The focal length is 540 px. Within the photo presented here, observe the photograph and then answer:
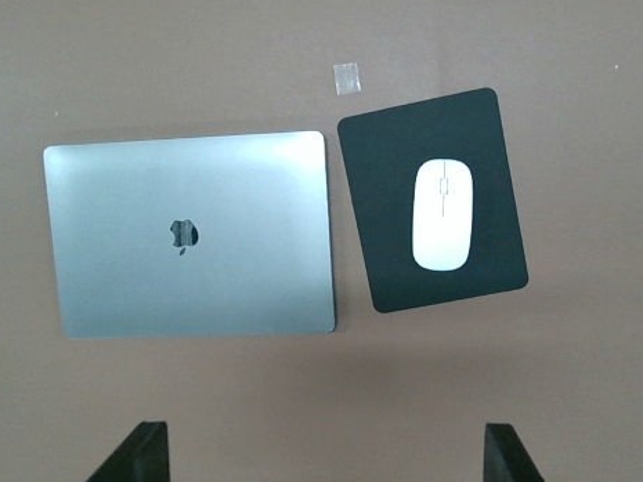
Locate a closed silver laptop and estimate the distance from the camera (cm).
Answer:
(192, 235), 57.5 cm

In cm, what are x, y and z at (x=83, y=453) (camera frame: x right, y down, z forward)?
(-27.5, 24.7, 64.4)

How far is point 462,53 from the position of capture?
51.9cm

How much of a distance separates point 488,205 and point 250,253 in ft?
0.823

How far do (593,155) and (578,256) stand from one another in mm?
103

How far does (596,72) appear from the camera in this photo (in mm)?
502

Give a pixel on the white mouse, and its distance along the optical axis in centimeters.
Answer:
(440, 214), 54.0 centimeters

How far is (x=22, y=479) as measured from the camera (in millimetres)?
660

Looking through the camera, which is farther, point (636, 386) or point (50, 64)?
point (50, 64)

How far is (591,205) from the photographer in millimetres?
520

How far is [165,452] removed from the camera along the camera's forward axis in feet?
0.508

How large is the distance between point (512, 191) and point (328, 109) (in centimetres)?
20.5

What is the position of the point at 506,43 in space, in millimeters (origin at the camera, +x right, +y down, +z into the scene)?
(182, -195, 511)

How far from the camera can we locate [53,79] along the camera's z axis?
58.6 cm

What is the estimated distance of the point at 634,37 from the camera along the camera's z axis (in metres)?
0.492

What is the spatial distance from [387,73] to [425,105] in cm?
4.9

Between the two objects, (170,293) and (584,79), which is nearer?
(584,79)

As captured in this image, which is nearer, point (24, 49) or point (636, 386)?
point (636, 386)

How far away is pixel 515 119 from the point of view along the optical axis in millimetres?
520
